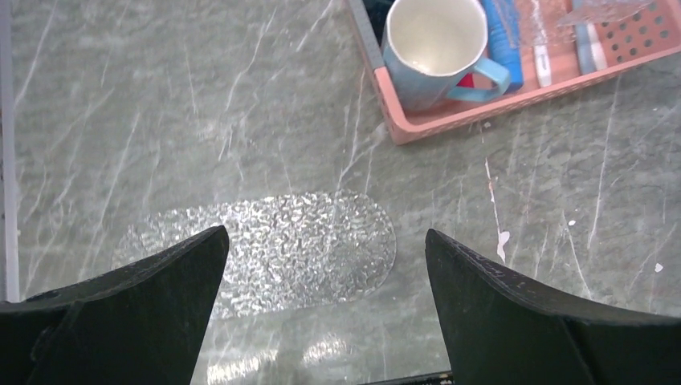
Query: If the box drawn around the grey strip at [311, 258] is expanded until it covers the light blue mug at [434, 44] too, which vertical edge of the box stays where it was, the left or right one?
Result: left
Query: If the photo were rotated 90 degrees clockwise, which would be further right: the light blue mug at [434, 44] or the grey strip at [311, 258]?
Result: the light blue mug
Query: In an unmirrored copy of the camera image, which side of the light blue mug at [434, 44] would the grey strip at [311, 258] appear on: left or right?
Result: left
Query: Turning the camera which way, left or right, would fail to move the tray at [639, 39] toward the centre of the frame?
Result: left
